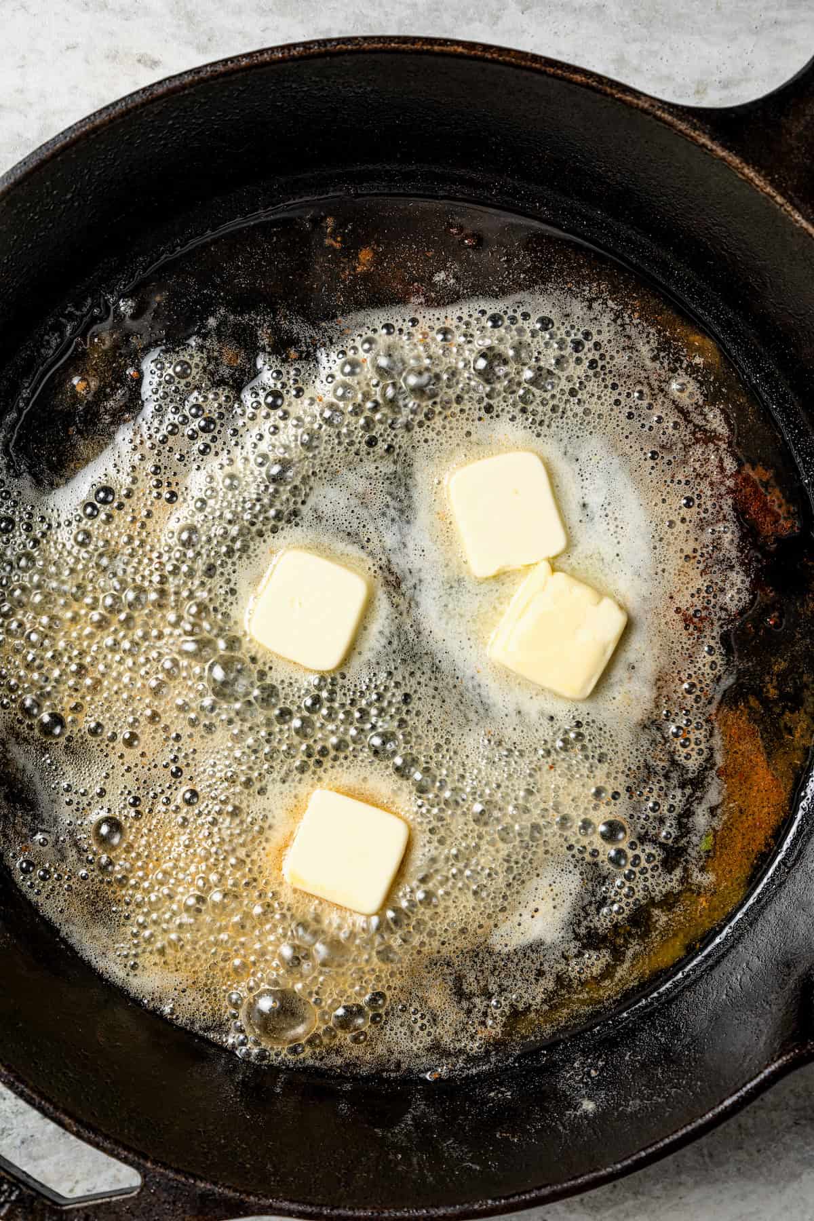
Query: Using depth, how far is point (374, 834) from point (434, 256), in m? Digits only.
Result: 0.171
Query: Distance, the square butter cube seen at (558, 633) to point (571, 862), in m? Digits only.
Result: 0.069
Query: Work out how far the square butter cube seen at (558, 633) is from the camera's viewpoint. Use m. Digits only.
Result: 0.393
